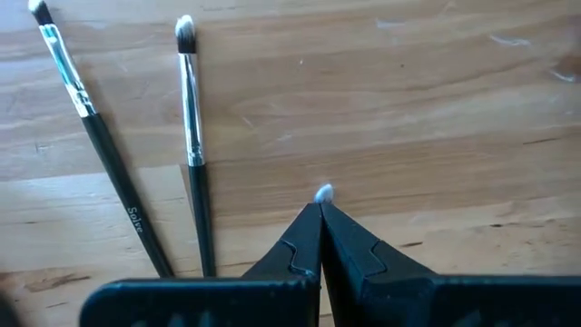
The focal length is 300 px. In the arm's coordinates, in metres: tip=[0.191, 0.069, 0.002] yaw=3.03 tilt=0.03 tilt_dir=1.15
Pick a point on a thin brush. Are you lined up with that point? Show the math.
Thin brush: pixel (324, 193)
Going straight down, the gripper lands at: (321, 194)
Error right in the image ≈ 0.001 m
Error up in the image ≈ 0.000 m
Image right, in the arm's axes = (cos(yaw), sin(yaw)) = (cos(3.03), sin(3.03)) = (-0.994, 0.111)
Image up, in the arm's axes = (-sin(yaw), cos(yaw)) = (-0.111, -0.994)
Move = error right × image right + error up × image up = 0.001 × (-0.994, 0.111) + 0.000 × (-0.111, -0.994) = (-0.001, 0.000) m
Goal = tip + move = (0.191, 0.069) + (-0.001, 0.000) = (0.190, 0.069) m
Length of the move = √((-0.001)² + 0.000²) = 0.001 m
Lined up (within 0.02 m)? 0.001 < 0.02, so yes
